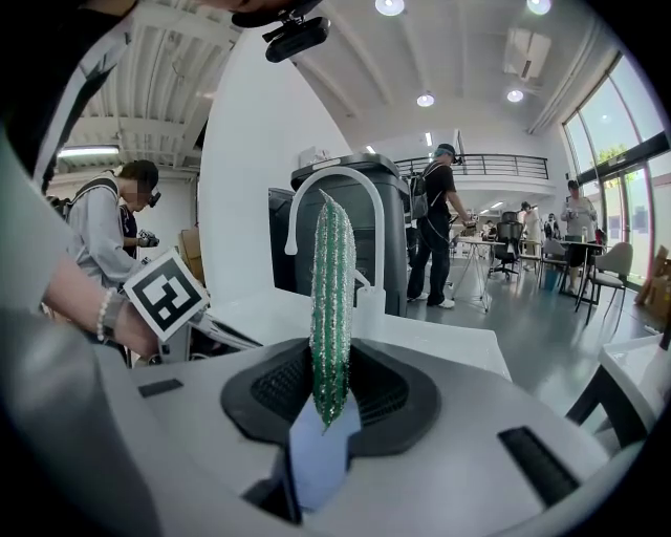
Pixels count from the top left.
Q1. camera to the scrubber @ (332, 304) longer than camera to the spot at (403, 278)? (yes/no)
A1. No.

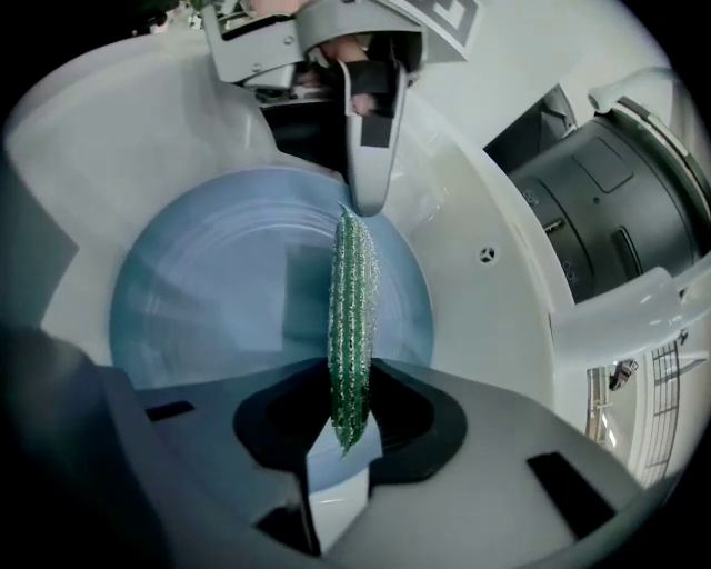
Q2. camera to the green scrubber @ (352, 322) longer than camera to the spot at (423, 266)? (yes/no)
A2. No.

